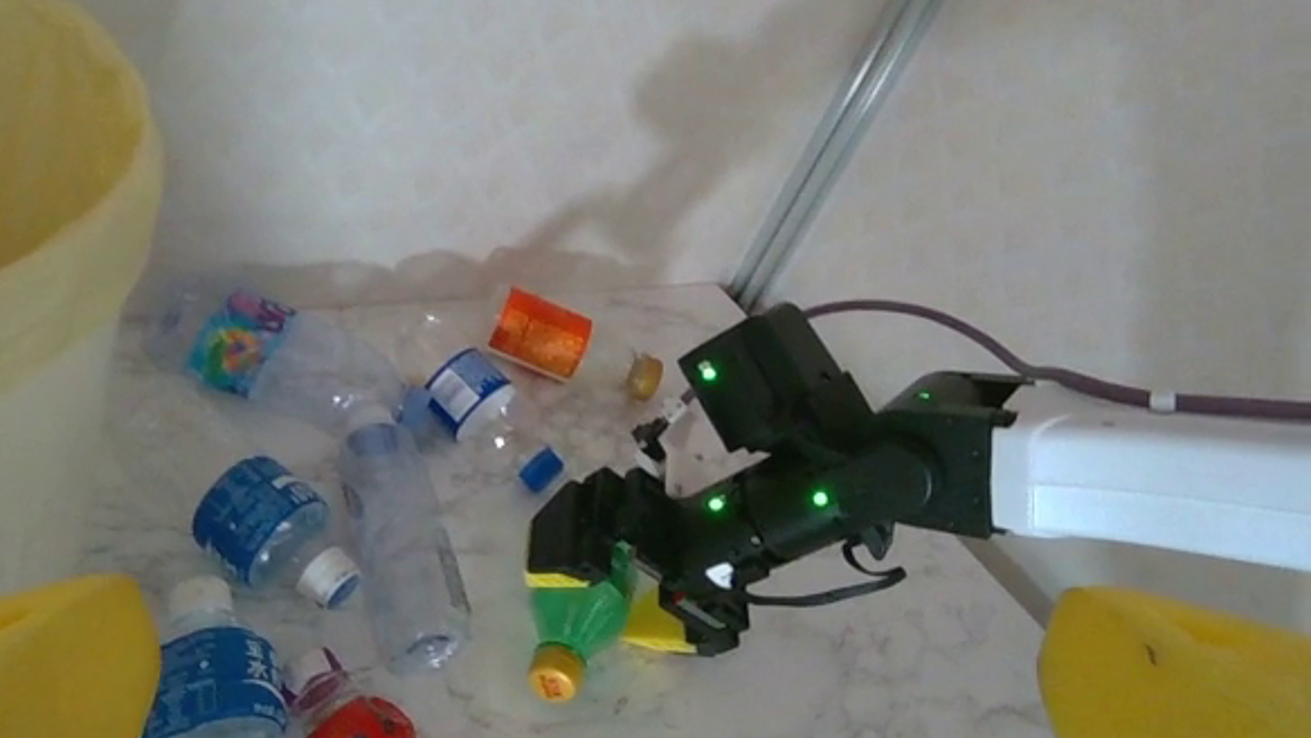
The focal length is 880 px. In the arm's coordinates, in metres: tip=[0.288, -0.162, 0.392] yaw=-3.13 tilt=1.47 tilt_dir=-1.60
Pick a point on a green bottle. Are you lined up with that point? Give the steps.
Green bottle: pixel (579, 617)
Going straight down, the gripper lands: below the image
Error right in the image ≈ 0.112 m
Error up in the image ≈ 0.272 m
Image right, in the arm's axes = (cos(yaw), sin(yaw)) = (cos(-3.13), sin(-3.13)) = (-1.000, -0.012)
Image up, in the arm's axes = (-sin(yaw), cos(yaw)) = (0.012, -1.000)
Move = error right * image right + error up * image up = 0.112 * (-1.000, -0.012) + 0.272 * (0.012, -1.000) = (-0.109, -0.273) m
Target = tip + move = (0.288, -0.162) + (-0.109, -0.273) = (0.179, -0.435) m
Length of the move = sqrt((-0.109)^2 + (-0.273)^2) = 0.294 m
Lined up (within 0.02 m)? 0.294 >= 0.02, so no
